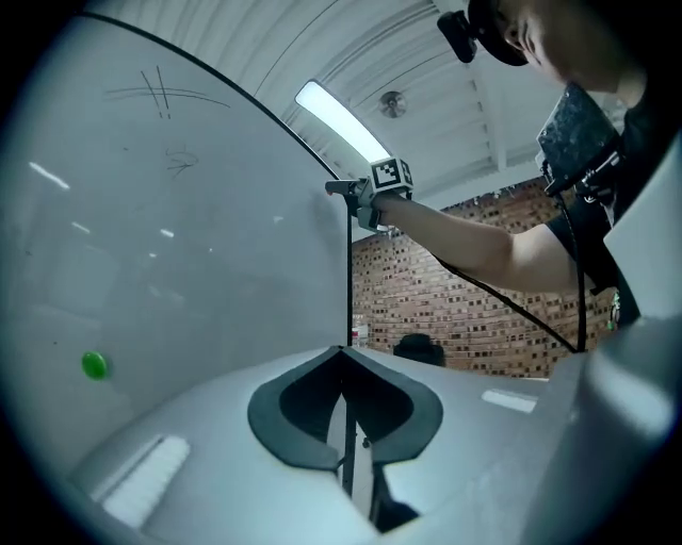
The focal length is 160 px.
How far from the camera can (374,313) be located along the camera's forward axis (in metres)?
2.079

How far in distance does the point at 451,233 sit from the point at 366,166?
1868 mm

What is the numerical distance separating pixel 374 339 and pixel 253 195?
209.5cm

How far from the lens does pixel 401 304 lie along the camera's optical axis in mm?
1846

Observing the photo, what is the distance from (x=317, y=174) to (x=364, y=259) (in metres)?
2.054

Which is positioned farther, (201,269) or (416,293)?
(416,293)

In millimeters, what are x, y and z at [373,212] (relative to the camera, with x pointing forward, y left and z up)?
(342, -71, 129)

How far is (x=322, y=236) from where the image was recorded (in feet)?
1.285

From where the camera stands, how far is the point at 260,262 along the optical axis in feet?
0.799

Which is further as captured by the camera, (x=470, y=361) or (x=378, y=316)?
(x=378, y=316)

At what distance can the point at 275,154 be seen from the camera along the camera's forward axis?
11.50 inches

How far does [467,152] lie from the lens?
1302mm

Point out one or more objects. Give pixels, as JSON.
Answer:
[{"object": "green magnet", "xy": [96, 366]}]

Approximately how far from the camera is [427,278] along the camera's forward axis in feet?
5.556

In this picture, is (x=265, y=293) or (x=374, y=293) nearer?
(x=265, y=293)

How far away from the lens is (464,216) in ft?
4.946

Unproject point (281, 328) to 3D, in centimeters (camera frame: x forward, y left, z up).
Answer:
(25.6, 10.1, -9.9)

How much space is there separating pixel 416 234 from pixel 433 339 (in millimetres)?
1640
